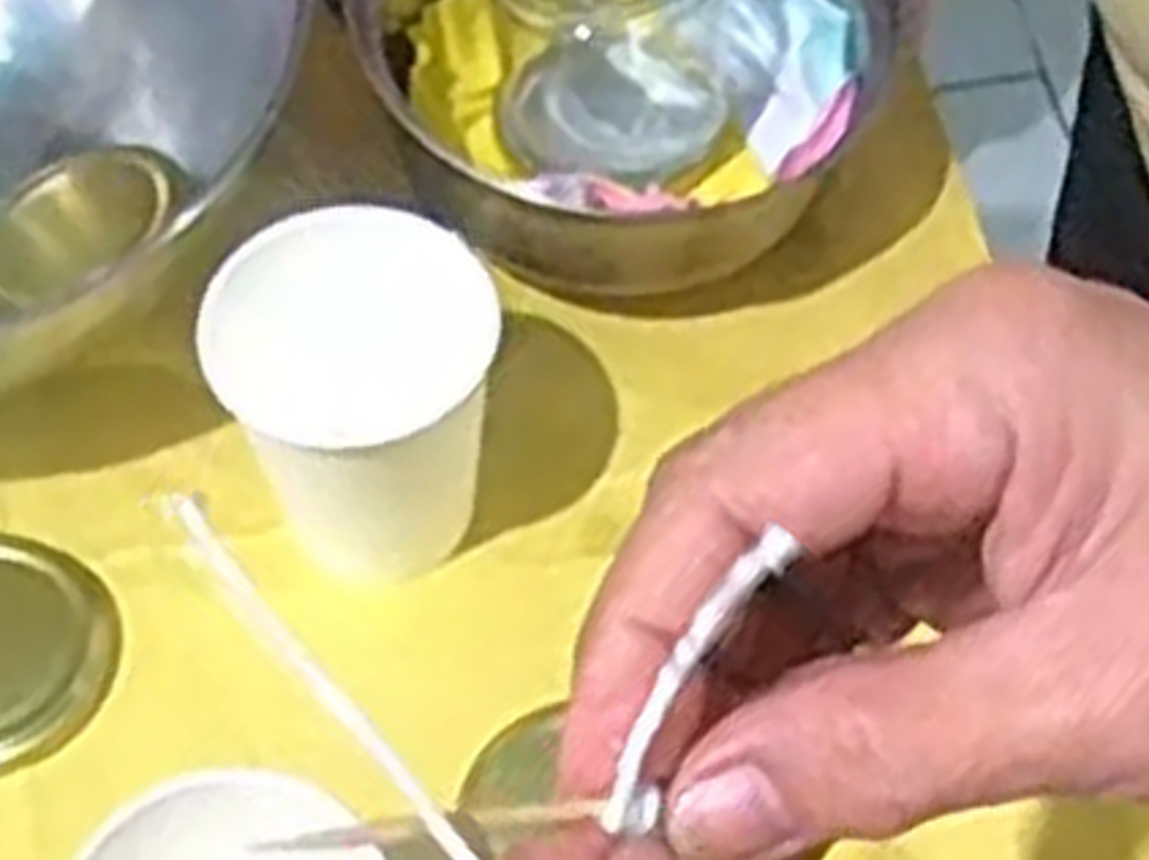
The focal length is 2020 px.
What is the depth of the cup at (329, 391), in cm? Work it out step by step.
Edge pixels: (350, 204), (350, 580)
Real span ~ 10.0 cm
Apparent span = 580 - 204 = 376 px
Depth = focal length * real span / apparent span = 2020 * 10.0 / 376 = 53.7 cm
